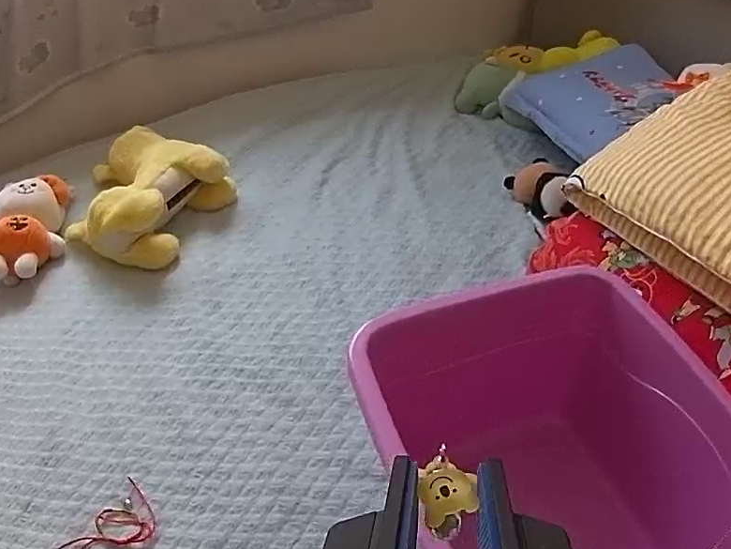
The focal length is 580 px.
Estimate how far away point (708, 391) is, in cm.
41.7
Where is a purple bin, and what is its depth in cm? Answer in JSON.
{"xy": [553, 373], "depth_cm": 57.1}
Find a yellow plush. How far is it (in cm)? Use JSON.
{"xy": [163, 175], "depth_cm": 75.5}
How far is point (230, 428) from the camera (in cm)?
56.7
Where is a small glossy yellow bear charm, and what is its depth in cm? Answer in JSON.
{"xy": [449, 492], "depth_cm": 13.1}
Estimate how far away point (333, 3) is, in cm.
110.8
